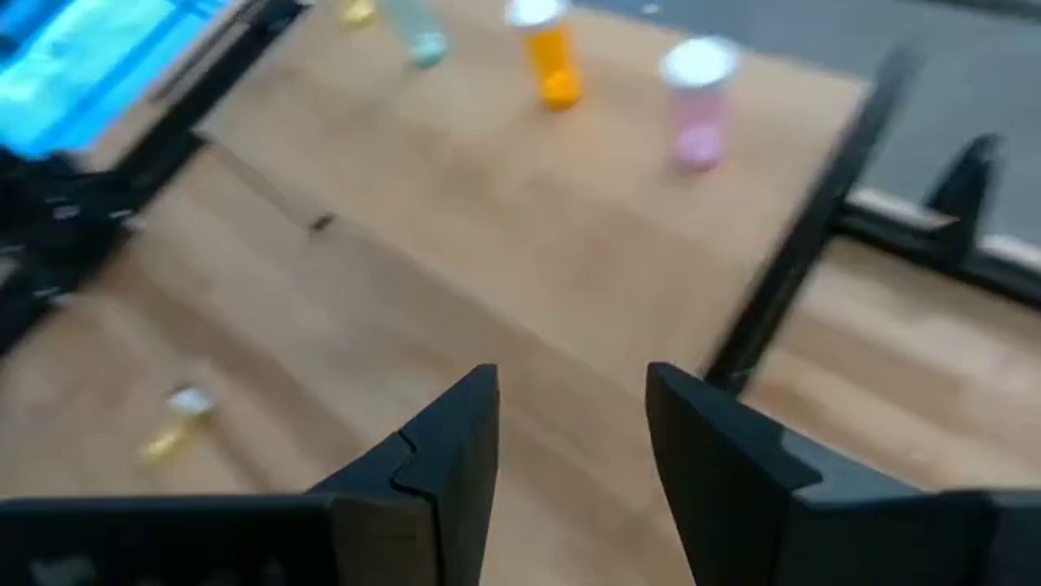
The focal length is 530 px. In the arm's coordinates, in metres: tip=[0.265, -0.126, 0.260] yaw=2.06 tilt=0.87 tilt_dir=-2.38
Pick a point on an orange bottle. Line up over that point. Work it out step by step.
Orange bottle: at (555, 62)
Going straight down, the gripper lands at: (673, 501)
Offset right in the picture ≈ -0.024 m
Offset up in the picture ≈ 0.198 m
Picture right, in the arm's axes = (cos(yaw), sin(yaw)) = (cos(2.06), sin(2.06)) = (-0.470, 0.883)
Picture up, in the arm's axes = (-sin(yaw), cos(yaw)) = (-0.883, -0.470)
Move = offset right * picture right + offset up * picture up = -0.024 * (-0.470, 0.883) + 0.198 * (-0.883, -0.470) = (-0.164, -0.114) m
Target = tip + move = (0.265, -0.126) + (-0.164, -0.114) = (0.101, -0.240) m
Length of the move = sqrt((-0.164)^2 + (-0.114)^2) = 0.200 m
Lined up before the move (within 0.02 m)? 0.200 >= 0.02, so no
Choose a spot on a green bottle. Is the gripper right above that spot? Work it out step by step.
Green bottle: at (418, 39)
Going straight down, the gripper lands at: (673, 501)
Offset right in the picture ≈ -0.121 m
Offset up in the picture ≈ 0.276 m
Picture right, in the arm's axes = (cos(yaw), sin(yaw)) = (cos(2.06), sin(2.06)) = (-0.470, 0.883)
Picture up, in the arm's axes = (-sin(yaw), cos(yaw)) = (-0.883, -0.470)
Move = offset right * picture right + offset up * picture up = -0.121 * (-0.470, 0.883) + 0.276 * (-0.883, -0.470) = (-0.187, -0.237) m
Target = tip + move = (0.265, -0.126) + (-0.187, -0.237) = (0.078, -0.363) m
Length of the move = sqrt((-0.187)^2 + (-0.237)^2) = 0.302 m
Lined up (within 0.02 m)? 0.302 >= 0.02, so no
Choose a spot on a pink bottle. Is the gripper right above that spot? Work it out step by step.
Pink bottle: at (696, 101)
Going straight down, the gripper lands at: (673, 501)
Offset right in the picture ≈ 0.039 m
Offset up in the picture ≈ 0.142 m
Picture right, in the arm's axes = (cos(yaw), sin(yaw)) = (cos(2.06), sin(2.06)) = (-0.470, 0.883)
Picture up, in the arm's axes = (-sin(yaw), cos(yaw)) = (-0.883, -0.470)
Move = offset right * picture right + offset up * picture up = 0.039 * (-0.470, 0.883) + 0.142 * (-0.883, -0.470) = (-0.144, -0.032) m
Target = tip + move = (0.265, -0.126) + (-0.144, -0.032) = (0.121, -0.158) m
Length of the move = sqrt((-0.144)^2 + (-0.032)^2) = 0.148 m
Lined up (within 0.02 m)? 0.148 >= 0.02, so no
